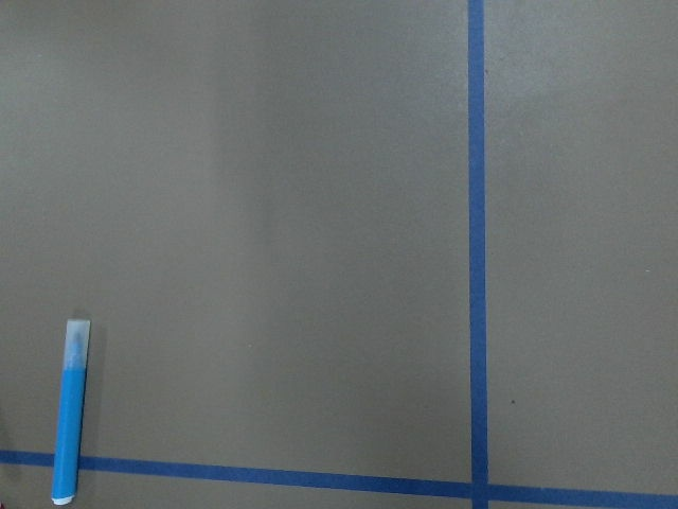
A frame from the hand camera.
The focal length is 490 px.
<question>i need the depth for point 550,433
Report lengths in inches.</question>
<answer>Roughly 12.0 inches.</answer>
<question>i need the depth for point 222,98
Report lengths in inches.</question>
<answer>Roughly 14.1 inches.</answer>
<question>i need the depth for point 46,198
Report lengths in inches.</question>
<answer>Roughly 15.0 inches.</answer>
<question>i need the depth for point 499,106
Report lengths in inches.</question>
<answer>Roughly 12.7 inches.</answer>
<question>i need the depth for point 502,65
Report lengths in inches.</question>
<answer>Roughly 12.7 inches.</answer>
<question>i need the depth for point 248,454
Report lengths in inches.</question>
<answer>Roughly 13.4 inches.</answer>
